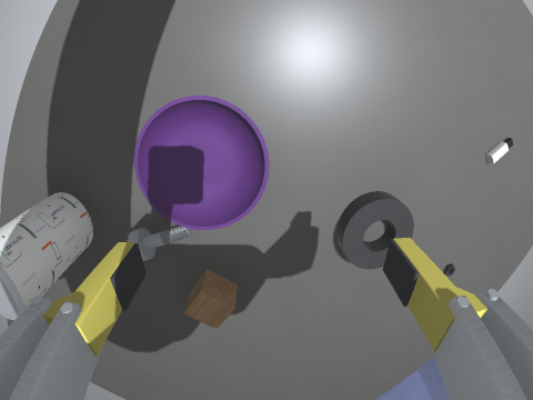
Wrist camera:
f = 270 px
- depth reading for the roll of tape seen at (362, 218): 21 cm
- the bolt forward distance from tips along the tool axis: 10 cm
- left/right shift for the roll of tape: right by 8 cm
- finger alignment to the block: left by 4 cm, then down by 10 cm
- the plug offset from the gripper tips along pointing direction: 11 cm
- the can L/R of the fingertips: left
